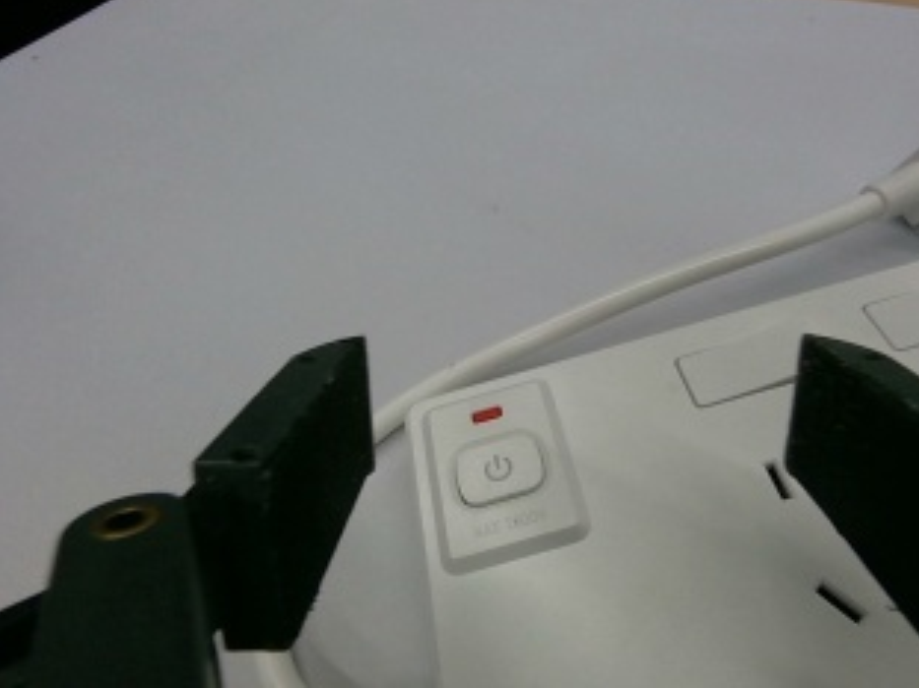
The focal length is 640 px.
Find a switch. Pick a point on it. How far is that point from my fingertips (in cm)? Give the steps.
Where the fingertips would meet: at (575, 370), depth ≈ 11.2 cm
Switch: at (500, 459), depth ≈ 13.3 cm
Forward = object depth - fingertip depth = 13.3 - 11.2 = 2.1 cm
Right of the fingertips ≈ -1.4 cm
Down from the fingertips ≈ 2.0 cm
Distance = √(forward² + right² + down²) = √(2.1² + (-1.4)² + 2.0²) = 3.2 cm
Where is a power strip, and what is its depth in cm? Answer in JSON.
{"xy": [642, 562], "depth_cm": 11.7}
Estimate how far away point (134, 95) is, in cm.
33.4
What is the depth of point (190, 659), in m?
0.05
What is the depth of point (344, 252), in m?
0.22
